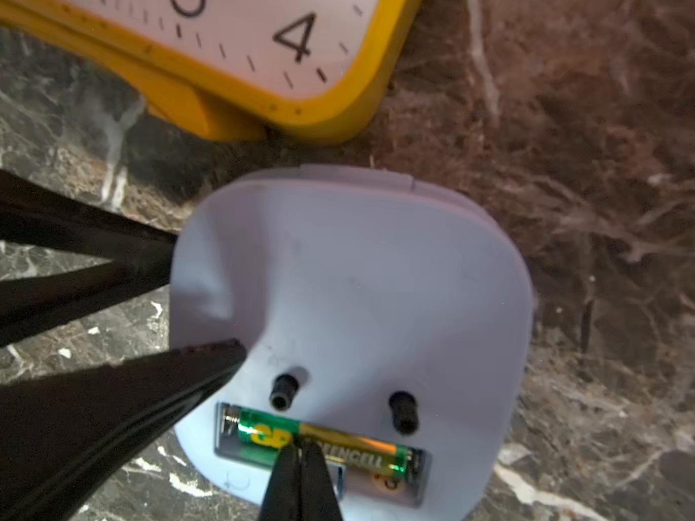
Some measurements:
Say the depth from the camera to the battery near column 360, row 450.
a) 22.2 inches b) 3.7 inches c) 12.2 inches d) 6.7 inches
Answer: b
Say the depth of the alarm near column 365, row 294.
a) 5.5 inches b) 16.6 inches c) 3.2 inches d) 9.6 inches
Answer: c
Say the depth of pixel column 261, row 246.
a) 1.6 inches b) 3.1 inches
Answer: b
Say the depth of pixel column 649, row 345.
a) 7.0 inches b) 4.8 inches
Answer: b
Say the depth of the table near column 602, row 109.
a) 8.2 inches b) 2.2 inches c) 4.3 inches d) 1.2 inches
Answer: c
